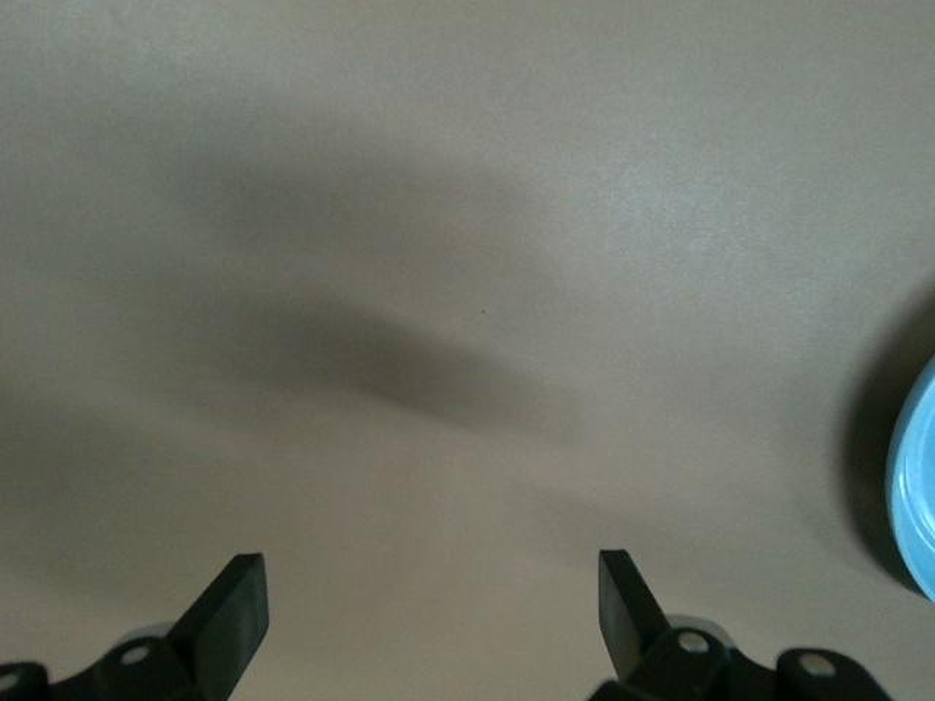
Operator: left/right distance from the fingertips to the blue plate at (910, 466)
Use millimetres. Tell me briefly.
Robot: From here, 216 millimetres right.
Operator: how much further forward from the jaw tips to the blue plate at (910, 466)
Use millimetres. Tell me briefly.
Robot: Roughly 94 millimetres ahead of the tips.
